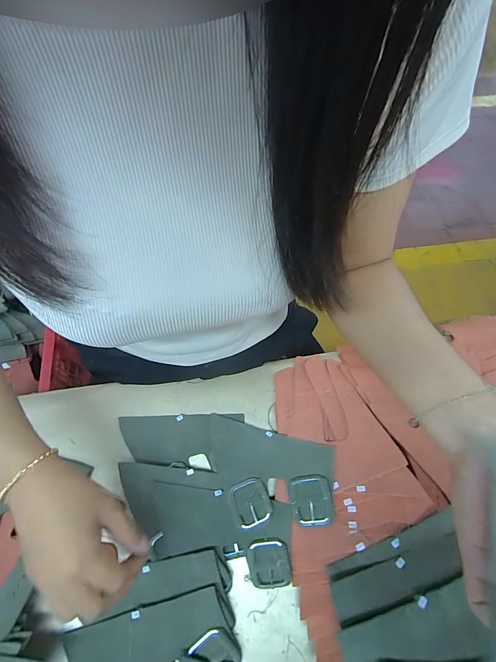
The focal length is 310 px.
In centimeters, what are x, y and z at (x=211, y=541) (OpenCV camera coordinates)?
(-4.0, 22.9, 34.0)

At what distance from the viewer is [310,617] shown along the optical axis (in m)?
0.307

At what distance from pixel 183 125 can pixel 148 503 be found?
367 millimetres

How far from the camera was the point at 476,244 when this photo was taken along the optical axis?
1.487 m

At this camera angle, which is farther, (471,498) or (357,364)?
(357,364)

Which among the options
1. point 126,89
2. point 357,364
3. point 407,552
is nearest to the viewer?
point 126,89

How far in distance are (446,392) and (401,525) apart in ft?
0.563

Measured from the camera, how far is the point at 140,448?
387 mm

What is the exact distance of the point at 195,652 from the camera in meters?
0.299

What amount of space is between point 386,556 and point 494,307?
54.59 inches

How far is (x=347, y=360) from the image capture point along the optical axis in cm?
44.0

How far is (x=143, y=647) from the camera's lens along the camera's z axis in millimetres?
302

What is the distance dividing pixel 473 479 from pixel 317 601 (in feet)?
0.733

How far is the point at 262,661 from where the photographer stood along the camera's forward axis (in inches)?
12.25

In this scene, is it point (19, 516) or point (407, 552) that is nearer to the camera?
point (19, 516)

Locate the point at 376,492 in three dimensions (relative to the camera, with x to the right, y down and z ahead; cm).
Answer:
(13.6, 17.1, 33.0)

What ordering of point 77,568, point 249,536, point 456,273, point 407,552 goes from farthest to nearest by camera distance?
point 456,273, point 249,536, point 407,552, point 77,568

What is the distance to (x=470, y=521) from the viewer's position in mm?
186

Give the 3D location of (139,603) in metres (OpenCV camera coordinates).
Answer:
(-0.109, 0.275, 0.315)

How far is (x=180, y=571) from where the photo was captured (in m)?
0.325

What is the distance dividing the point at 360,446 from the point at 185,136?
346mm

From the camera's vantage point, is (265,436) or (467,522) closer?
(467,522)

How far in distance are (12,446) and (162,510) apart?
174 millimetres
